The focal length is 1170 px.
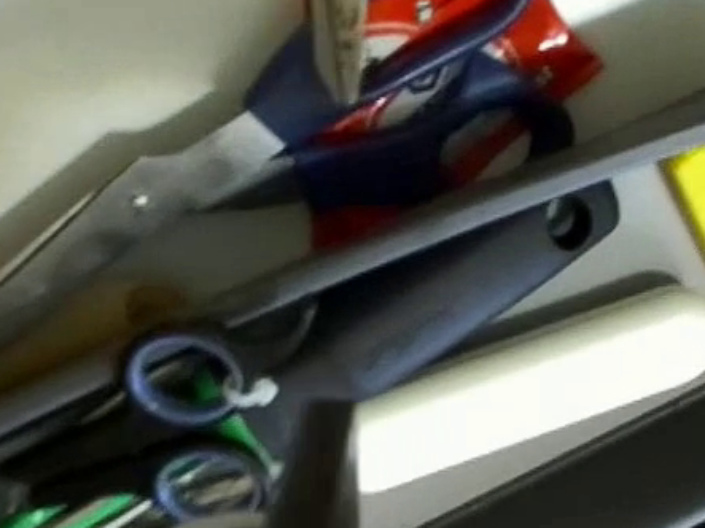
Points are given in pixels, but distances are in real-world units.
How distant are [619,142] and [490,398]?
0.253ft

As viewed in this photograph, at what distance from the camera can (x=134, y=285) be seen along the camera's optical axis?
0.964ft

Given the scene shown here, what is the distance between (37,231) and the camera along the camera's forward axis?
29.6 centimetres

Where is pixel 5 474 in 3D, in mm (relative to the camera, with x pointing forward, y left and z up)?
(274, 79, -49)

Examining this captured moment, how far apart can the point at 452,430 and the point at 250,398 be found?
0.068 metres

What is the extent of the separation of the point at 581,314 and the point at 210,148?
0.106 meters

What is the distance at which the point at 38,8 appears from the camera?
0.278m

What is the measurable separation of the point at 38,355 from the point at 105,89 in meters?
0.067

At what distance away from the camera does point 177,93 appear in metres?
0.290

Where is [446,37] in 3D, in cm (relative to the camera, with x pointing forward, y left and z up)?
(28.8, -2.3, 5.6)

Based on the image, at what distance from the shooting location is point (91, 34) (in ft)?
0.924

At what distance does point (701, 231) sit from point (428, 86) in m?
0.082

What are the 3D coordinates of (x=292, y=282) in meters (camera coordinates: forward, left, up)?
(0.259, 0.013, -0.004)

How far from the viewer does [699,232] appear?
30.5 centimetres

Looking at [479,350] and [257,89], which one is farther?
[479,350]

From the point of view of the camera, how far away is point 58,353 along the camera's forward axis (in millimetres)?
292

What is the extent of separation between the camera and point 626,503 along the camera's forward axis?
0.323 metres

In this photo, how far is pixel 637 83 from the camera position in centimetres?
31.1

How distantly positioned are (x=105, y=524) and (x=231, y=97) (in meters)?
0.107

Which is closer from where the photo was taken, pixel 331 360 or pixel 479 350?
pixel 331 360
